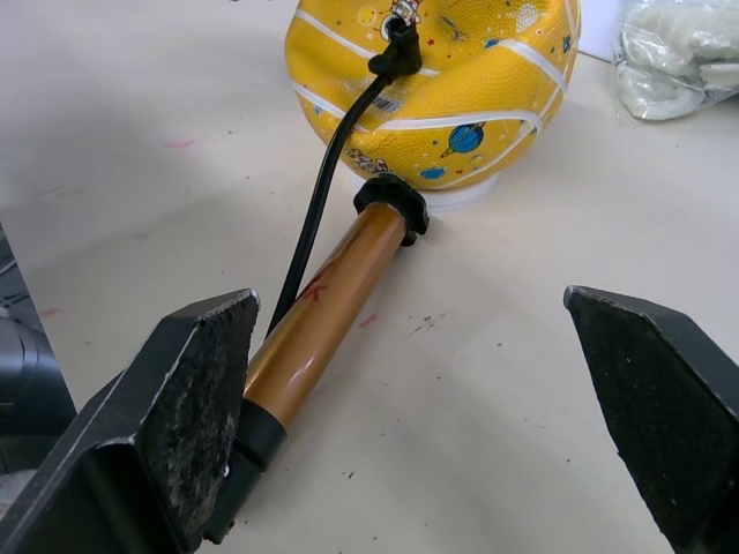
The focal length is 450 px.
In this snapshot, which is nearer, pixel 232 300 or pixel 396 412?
pixel 232 300

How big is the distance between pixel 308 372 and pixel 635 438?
0.128m

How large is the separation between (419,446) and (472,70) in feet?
0.606

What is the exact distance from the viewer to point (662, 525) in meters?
0.071

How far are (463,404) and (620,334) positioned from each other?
5.01 inches

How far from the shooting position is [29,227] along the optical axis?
288mm

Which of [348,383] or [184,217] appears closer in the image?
[348,383]

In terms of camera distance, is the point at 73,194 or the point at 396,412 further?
the point at 73,194

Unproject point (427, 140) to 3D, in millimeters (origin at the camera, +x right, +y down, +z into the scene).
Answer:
(32, -71, 245)

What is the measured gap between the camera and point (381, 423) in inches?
7.70

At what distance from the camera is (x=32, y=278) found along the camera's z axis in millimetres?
257

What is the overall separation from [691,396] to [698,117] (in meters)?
0.421

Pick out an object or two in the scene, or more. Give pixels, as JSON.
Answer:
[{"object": "needle", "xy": [401, 25]}]

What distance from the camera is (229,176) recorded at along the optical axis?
0.324m

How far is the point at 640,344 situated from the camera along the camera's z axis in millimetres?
76

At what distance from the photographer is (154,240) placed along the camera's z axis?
0.910 ft

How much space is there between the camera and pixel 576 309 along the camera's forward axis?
100 mm

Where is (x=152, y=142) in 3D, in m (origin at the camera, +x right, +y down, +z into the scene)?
(-0.169, -0.101, 0.355)
